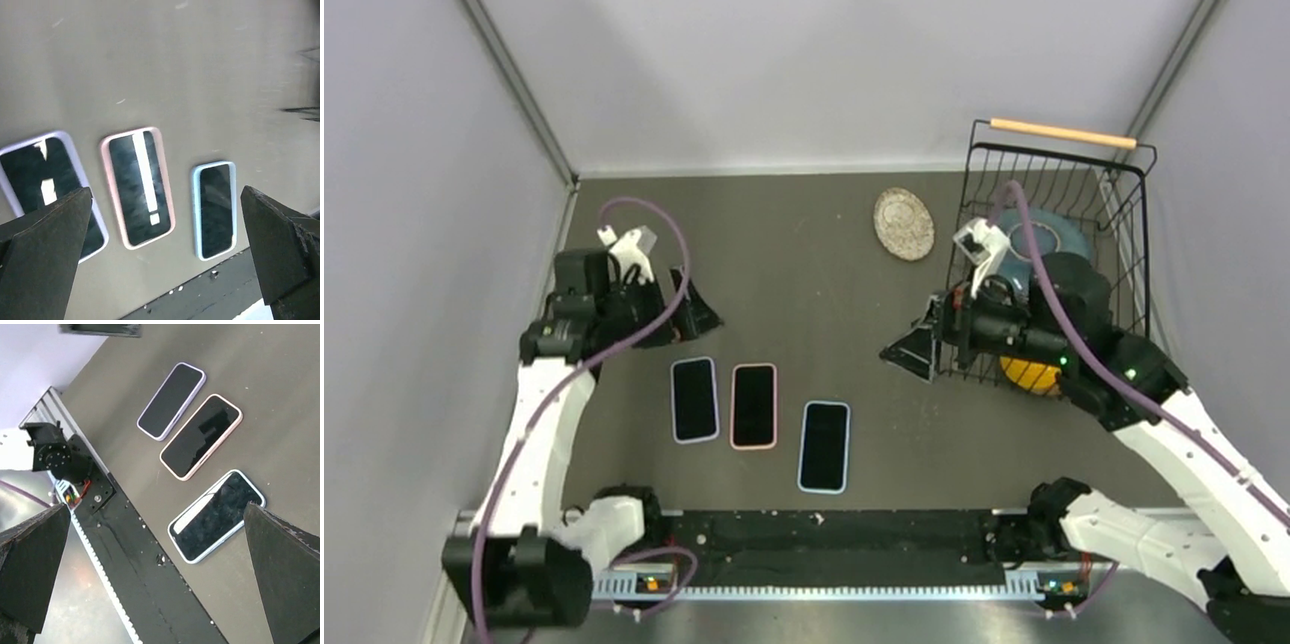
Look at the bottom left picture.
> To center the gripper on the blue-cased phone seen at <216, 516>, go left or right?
Right.
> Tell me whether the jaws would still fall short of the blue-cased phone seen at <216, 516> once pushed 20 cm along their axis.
No.
